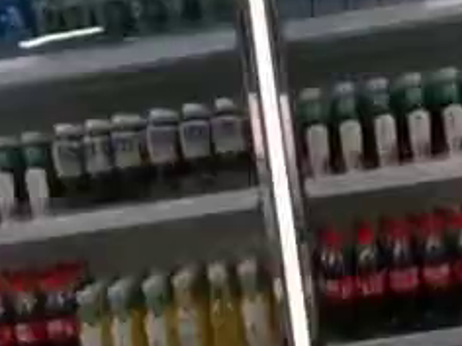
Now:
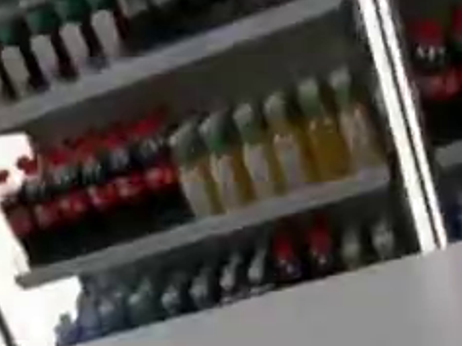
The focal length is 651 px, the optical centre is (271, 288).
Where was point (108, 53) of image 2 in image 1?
[34, 206]
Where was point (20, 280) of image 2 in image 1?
out of view
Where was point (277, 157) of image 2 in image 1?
[177, 329]
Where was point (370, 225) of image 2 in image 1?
out of view
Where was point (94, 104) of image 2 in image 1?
[11, 250]
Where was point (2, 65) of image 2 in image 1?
out of view
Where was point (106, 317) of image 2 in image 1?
out of view
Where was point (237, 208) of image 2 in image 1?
out of view
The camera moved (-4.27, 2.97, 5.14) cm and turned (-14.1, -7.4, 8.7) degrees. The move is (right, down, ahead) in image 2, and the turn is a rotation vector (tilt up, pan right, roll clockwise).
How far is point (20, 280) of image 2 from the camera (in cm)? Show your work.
Same point in image 1: out of view, so can't triangulate
Depth by eye ~ 152.3 cm
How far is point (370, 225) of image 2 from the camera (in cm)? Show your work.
Same point in image 1: out of view, so can't triangulate
Depth by eye ~ 150.0 cm
